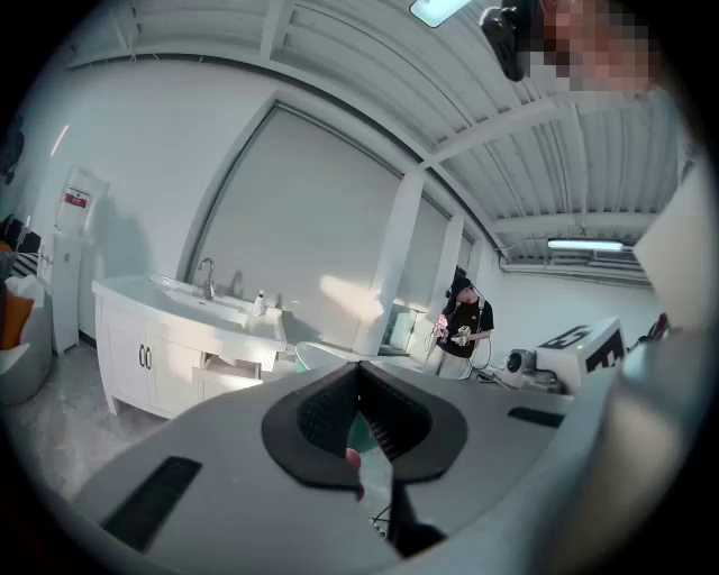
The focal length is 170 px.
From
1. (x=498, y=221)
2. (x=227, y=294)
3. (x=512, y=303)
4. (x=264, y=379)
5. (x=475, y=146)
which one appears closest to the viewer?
(x=264, y=379)

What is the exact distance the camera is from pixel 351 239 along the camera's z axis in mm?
1516

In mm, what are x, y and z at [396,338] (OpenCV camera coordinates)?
(482, 685, 2084)

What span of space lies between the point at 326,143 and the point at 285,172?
51.2 cm

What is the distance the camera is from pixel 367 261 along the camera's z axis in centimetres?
162.7

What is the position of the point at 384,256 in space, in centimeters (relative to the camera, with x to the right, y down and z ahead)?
(26.1, -28.5, 165.1)

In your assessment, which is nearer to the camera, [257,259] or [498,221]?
[257,259]

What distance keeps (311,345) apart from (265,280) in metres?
0.602

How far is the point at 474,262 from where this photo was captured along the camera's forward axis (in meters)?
2.494

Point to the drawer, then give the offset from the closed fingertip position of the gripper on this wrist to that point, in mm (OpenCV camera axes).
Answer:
(243, 365), offset (-606, 365, 623)

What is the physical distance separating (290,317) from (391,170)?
1833 mm

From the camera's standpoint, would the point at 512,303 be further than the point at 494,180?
Yes

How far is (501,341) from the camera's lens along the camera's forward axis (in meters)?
2.789

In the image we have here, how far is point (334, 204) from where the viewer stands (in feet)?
4.599

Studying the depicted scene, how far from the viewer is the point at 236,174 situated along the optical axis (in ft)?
3.226

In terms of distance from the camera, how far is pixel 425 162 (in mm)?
1547

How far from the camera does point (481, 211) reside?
202.4 centimetres

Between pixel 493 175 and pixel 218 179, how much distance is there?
279.4 cm
